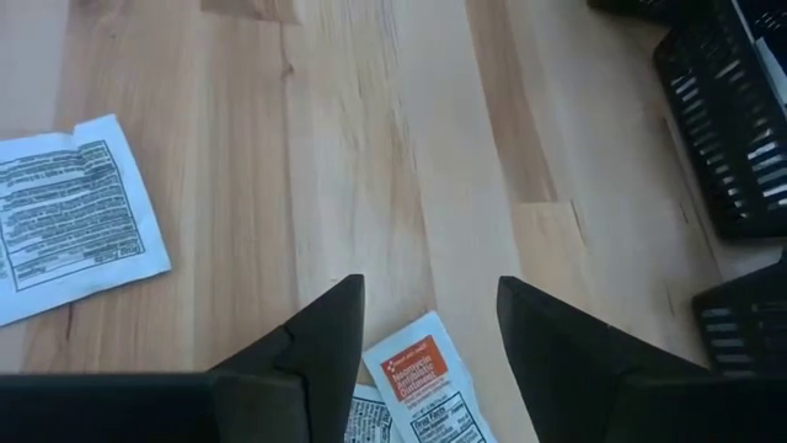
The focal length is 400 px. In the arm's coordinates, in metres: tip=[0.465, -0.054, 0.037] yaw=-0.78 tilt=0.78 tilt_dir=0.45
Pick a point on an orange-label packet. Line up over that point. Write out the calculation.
Orange-label packet: pixel (413, 362)
Where the gripper would land: (383, 312)
Error right in the picture ≈ 0.011 m
Error up in the picture ≈ -0.018 m
Picture right, in the arm's axes = (cos(yaw), sin(yaw)) = (cos(-0.78), sin(-0.78)) = (0.711, -0.703)
Picture up, in the arm's axes = (-sin(yaw), cos(yaw)) = (0.703, 0.711)
Move = error right × picture right + error up × picture up = 0.011 × (0.711, -0.703) + (-0.018) × (0.703, 0.711) = (-0.005, -0.021) m
Target = tip + move = (0.465, -0.054) + (-0.005, -0.021) = (0.460, -0.075) m
Length of the move = √((-0.005)² + (-0.021)²) = 0.022 m
Lined up to begin with (within 0.02 m)? 0.022 ≥ 0.02, so no
